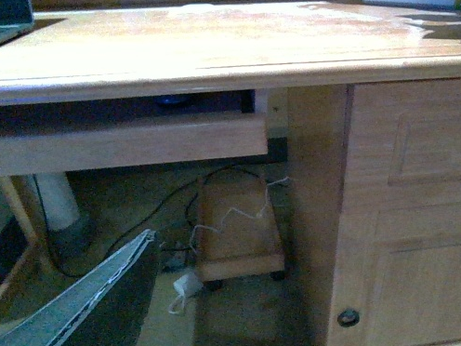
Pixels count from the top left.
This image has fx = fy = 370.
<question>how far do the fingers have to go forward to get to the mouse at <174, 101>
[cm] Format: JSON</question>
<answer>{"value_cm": 33}</answer>
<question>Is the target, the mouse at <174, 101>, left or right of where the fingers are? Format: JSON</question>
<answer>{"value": "left"}</answer>
